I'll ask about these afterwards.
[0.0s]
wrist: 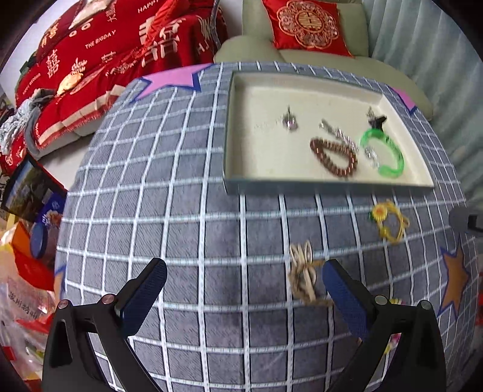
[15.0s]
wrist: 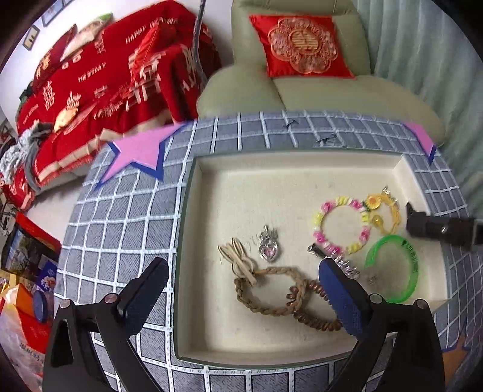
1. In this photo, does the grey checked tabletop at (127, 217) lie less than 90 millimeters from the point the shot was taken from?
No
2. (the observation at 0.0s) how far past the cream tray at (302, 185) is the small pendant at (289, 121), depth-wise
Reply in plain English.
Seen from the camera, the small pendant at (289, 121) lies further off than the cream tray at (302, 185) by about 57 millimeters.
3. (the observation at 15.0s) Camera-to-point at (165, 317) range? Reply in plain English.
The range from the camera to the point at (165, 317) is 150 millimeters.
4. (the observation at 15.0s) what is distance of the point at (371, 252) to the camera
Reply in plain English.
The depth of the point at (371, 252) is 155 millimeters.
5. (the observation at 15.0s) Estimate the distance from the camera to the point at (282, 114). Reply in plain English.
The estimated depth of the point at (282, 114) from the camera is 288 millimeters.
